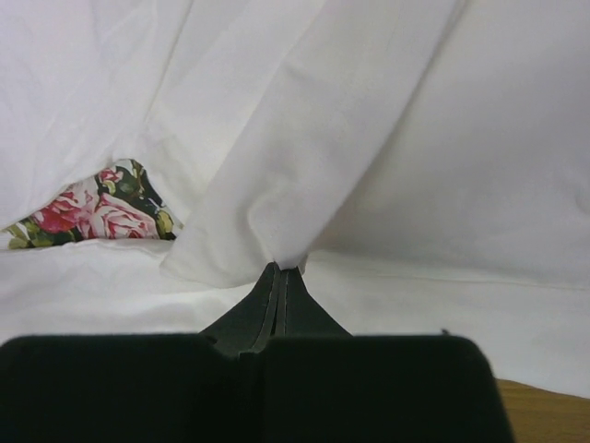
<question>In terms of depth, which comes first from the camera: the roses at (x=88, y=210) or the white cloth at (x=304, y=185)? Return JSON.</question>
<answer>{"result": "white cloth"}</answer>
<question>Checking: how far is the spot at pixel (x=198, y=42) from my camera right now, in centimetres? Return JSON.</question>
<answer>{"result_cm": 15.4}</answer>
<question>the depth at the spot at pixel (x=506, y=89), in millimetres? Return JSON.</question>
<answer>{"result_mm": 121}</answer>
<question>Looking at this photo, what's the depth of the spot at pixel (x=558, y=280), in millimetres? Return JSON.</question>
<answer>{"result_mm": 143}</answer>
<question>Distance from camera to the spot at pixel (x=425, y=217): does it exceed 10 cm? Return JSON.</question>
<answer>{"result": true}</answer>
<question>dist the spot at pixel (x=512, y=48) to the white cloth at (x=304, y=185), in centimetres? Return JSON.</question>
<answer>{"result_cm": 8.7}</answer>
